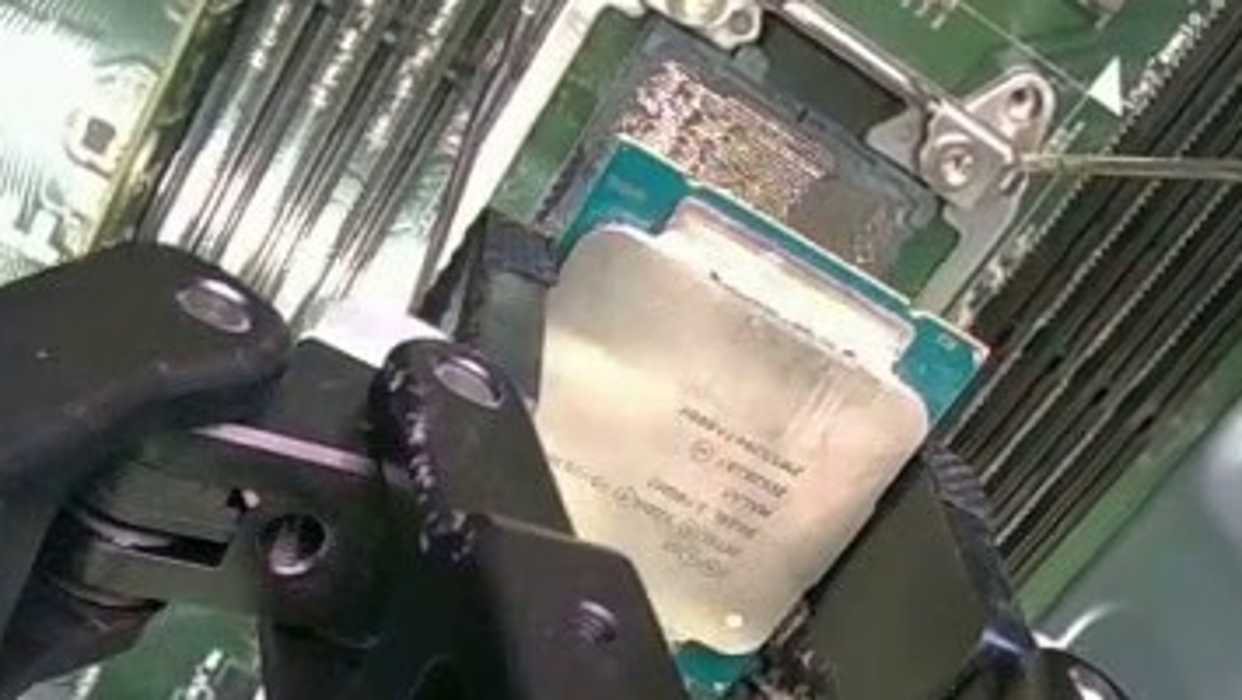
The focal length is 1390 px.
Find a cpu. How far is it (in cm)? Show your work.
Location: (732, 428)
Opposite edges: (551, 285), (858, 528)
Span in pixels = sqrt((858 - 551)^2 + (528 - 285)^2) = 392 px
Real span ≈ 4.3 cm
Depth = focal length * real span / span in pixels = 1390 * 4.3 / 392 = 15.2 cm
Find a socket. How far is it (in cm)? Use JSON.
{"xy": [760, 120], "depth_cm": 20.6}
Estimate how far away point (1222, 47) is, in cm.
20.2
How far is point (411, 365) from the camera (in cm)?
11.4
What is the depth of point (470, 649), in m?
0.086
